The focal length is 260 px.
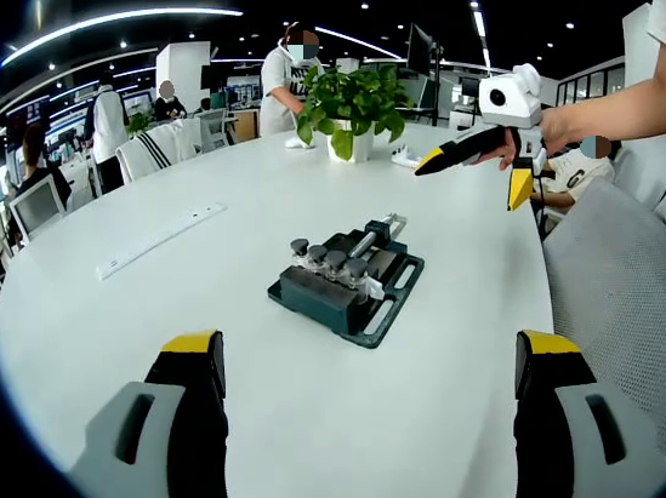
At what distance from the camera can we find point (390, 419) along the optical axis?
16.3 centimetres

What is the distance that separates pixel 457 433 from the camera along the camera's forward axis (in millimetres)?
142

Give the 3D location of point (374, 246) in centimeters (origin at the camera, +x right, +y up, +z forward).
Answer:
(5.1, 0.3, 31.5)

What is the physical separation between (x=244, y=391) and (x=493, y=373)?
21.9cm

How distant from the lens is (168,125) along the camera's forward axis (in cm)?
82.7

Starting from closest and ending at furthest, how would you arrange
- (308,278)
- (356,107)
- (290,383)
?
(290,383), (308,278), (356,107)

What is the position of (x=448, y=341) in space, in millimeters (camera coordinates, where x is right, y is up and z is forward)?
(109, -92, 220)

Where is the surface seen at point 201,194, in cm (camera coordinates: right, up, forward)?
(-32.5, 12.5, 56.1)

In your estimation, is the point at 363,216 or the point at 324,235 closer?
the point at 324,235

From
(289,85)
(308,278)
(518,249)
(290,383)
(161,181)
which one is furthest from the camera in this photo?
(289,85)

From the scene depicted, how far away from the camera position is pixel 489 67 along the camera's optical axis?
3831 millimetres

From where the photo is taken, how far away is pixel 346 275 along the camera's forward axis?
0.769ft

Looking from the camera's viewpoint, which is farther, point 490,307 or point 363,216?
point 363,216

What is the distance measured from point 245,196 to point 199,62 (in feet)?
19.64

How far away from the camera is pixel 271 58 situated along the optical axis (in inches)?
46.28

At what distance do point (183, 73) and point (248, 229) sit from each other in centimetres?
594.2

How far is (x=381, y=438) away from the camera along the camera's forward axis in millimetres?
151

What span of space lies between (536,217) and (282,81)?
149.2 cm

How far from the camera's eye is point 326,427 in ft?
0.53

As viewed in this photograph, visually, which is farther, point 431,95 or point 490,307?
point 431,95

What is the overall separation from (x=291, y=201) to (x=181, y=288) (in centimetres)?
28.2

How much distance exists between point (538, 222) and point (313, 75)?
1037 millimetres

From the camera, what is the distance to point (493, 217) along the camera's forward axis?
0.43m
